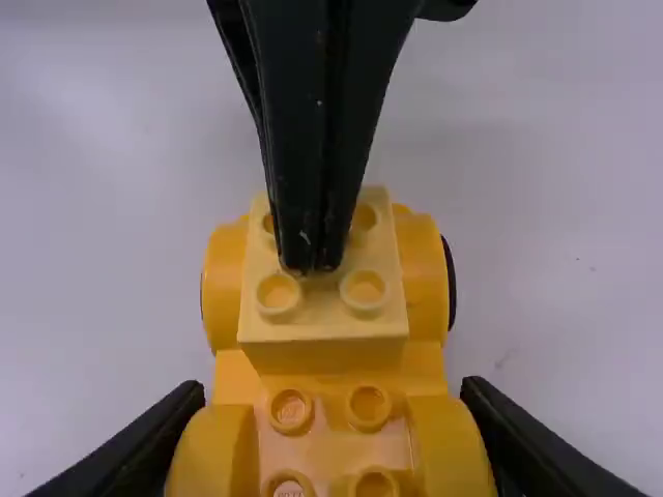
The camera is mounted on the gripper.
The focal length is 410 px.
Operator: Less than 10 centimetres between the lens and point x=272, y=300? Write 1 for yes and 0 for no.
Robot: 1
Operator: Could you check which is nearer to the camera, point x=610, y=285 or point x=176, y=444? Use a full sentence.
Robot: Looking at point x=610, y=285 and point x=176, y=444, the camera sits closer to point x=176, y=444.
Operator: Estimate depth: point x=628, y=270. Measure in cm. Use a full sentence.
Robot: Relative to the camera, point x=628, y=270 sits at a depth of 12.1 centimetres.
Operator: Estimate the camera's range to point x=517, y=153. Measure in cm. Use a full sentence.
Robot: The range from the camera to point x=517, y=153 is 14.9 centimetres.
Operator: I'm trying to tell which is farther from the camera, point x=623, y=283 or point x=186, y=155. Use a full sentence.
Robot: As for point x=623, y=283 and point x=186, y=155, the farther away is point x=186, y=155.
